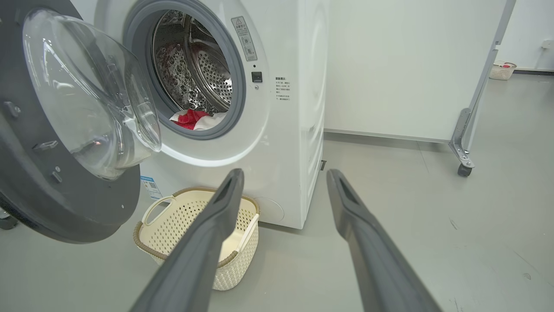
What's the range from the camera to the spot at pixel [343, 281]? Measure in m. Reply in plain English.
Looking through the camera, the spot at pixel [343, 281] is about 0.520 m away.

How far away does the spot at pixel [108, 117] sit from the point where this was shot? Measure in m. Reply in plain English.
Along the camera's viewing axis, the spot at pixel [108, 117] is 0.317 m out.

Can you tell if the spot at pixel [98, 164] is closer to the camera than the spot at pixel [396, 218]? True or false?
True

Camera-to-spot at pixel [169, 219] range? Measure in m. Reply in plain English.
The spot at pixel [169, 219] lies at roughly 0.609 m from the camera.

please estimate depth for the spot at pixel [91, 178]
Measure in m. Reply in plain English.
The distance from the camera to the spot at pixel [91, 178] is 0.295 m.

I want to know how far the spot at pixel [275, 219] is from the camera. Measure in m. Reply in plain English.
The camera sees the spot at pixel [275, 219] at a depth of 0.642 m.

